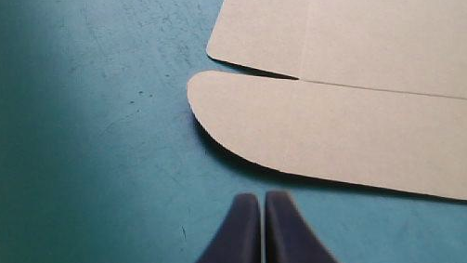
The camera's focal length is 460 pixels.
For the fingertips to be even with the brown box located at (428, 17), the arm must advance 38 centimetres.
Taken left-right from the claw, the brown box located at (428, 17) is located 18 centimetres to the right.
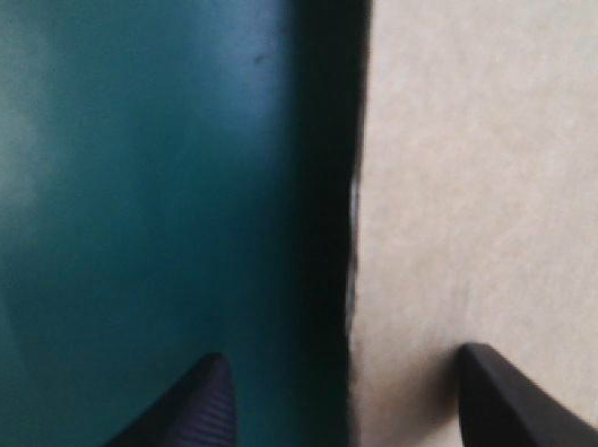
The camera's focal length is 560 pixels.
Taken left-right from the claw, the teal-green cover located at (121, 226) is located 5 centimetres to the left.
